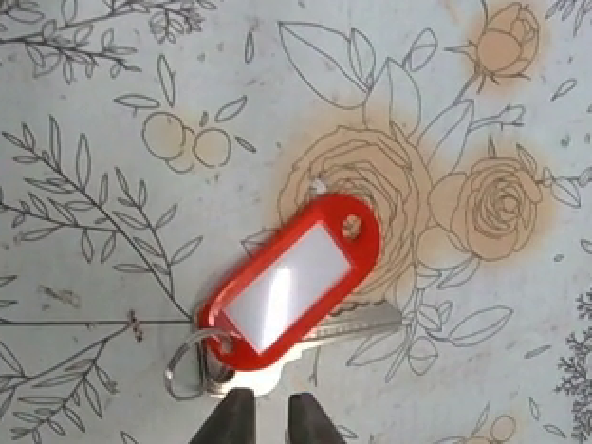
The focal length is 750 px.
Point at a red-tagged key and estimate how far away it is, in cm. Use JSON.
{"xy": [295, 281], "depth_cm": 16.4}
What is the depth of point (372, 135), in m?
0.169
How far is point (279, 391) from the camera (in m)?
0.174
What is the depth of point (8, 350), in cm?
14.7
